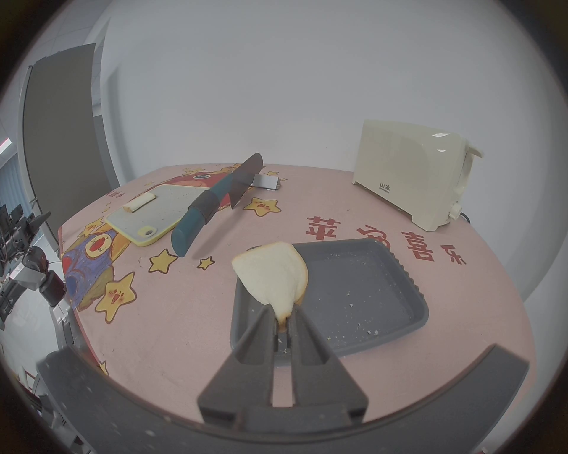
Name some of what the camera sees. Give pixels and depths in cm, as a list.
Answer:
- grey plate (366, 284): 12.8 cm

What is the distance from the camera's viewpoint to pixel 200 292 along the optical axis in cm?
12.5

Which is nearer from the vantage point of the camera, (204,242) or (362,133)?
(204,242)

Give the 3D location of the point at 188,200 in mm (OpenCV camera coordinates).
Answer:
(-191, -53, 272)

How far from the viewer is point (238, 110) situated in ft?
1.442

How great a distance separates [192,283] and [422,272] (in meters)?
0.250

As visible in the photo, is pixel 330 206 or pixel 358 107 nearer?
pixel 330 206

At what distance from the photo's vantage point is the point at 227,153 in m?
0.545

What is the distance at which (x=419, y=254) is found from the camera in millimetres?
159

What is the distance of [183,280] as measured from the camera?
13.4 centimetres

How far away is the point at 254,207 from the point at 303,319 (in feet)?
0.667

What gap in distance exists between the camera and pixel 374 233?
0.194 metres

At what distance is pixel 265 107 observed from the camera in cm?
41.6

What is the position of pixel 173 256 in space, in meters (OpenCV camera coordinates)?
(-0.134, 0.035, 0.159)

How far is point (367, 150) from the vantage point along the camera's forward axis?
28.2cm

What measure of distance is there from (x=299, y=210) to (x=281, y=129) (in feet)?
1.186

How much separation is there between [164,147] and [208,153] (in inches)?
11.87

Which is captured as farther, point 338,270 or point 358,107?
point 358,107
